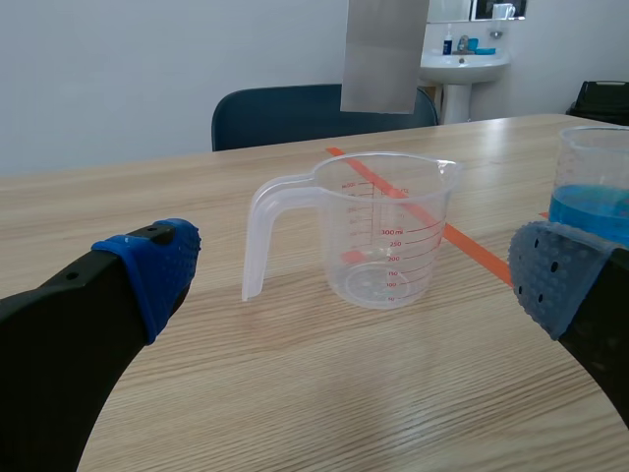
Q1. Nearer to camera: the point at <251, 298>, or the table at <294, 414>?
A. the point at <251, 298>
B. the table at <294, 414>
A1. B

